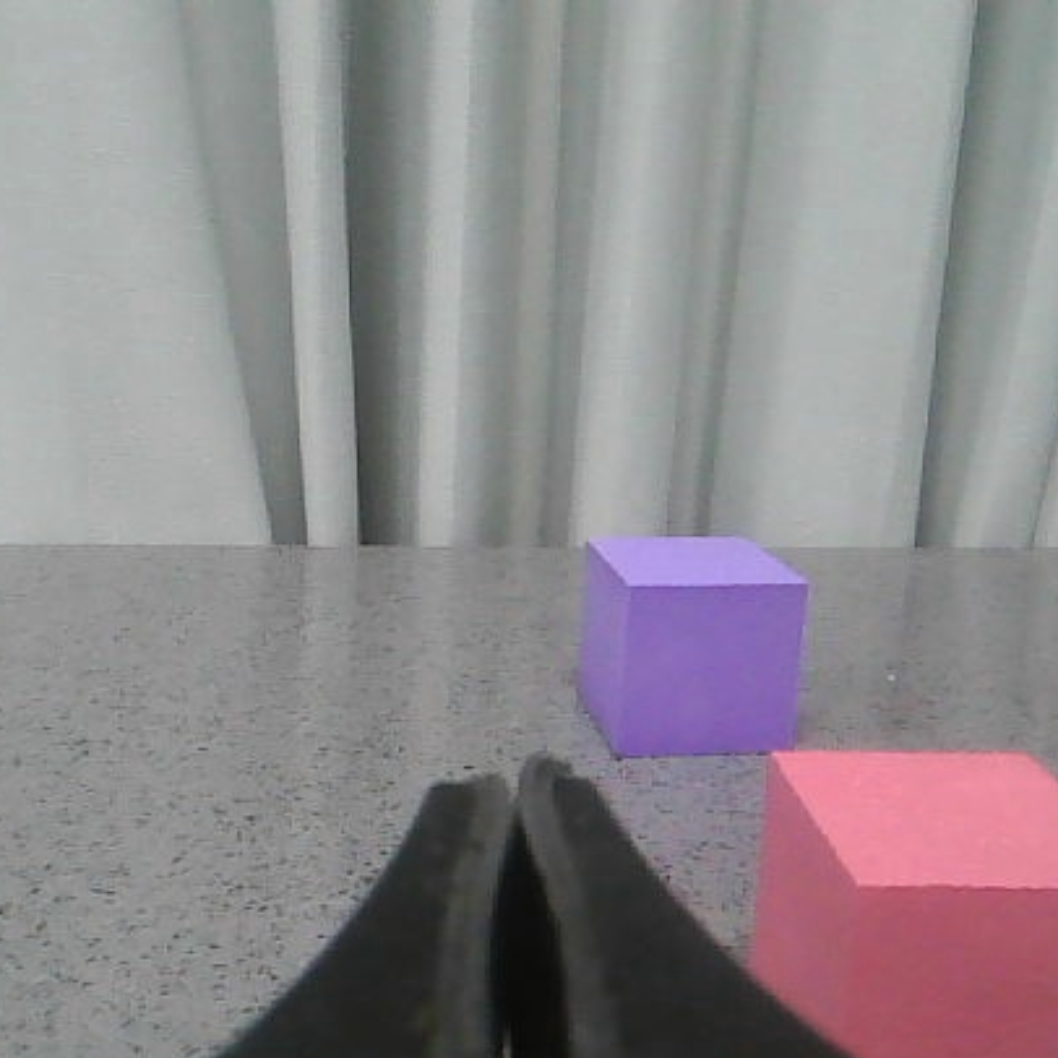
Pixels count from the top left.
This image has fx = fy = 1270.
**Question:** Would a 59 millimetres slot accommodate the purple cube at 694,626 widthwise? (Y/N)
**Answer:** N

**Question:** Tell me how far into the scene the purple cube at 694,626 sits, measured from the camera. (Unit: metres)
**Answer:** 0.412 metres

